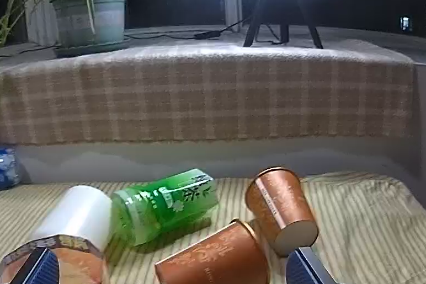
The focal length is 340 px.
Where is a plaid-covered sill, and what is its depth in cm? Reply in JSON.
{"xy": [169, 94], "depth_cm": 48.7}
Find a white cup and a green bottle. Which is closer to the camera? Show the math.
White cup: pixel (76, 213), depth: about 32.5 cm
Green bottle: pixel (166, 205), depth: about 36.8 cm
Compare the depths: 32.5 < 36.8
Closer: white cup
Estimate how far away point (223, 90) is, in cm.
47.6
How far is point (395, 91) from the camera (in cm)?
44.2
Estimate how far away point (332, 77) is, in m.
0.451
